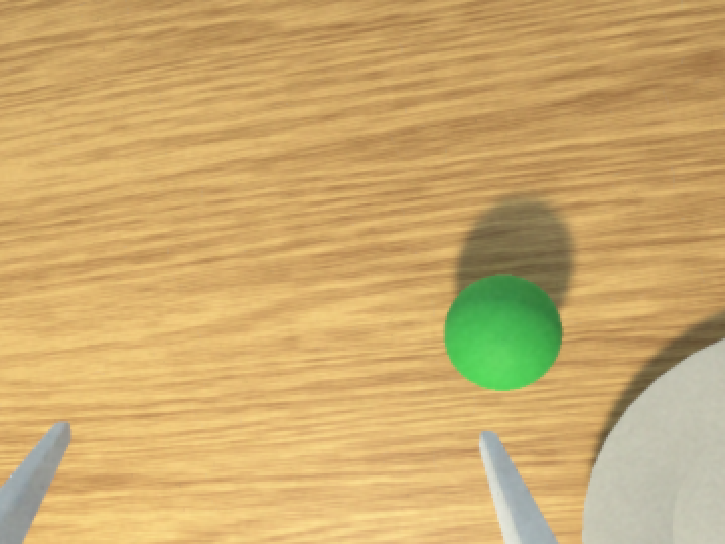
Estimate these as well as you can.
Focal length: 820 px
Question: How far off is the spot at x=200, y=454 from whoever took this picture?
Answer: approx. 0.548 m

Question: In this picture, how far from the camera is the ball near x=502, y=333?
Answer: approx. 0.446 m

Question: How far away from the viewer does the spot at x=423, y=111 sit?
Answer: approx. 0.507 m

Question: Give me the range from the camera to the spot at x=377, y=152.
Answer: approx. 0.513 m

Question: How far does the spot at x=458, y=536 lie from the point of view of this shot?
Answer: approx. 0.528 m

Question: depth from camera for the spot at x=452, y=73
Answer: approx. 0.503 m

Question: how far is it the ball near x=502, y=333 to the spot at x=246, y=29
Answer: approx. 0.245 m

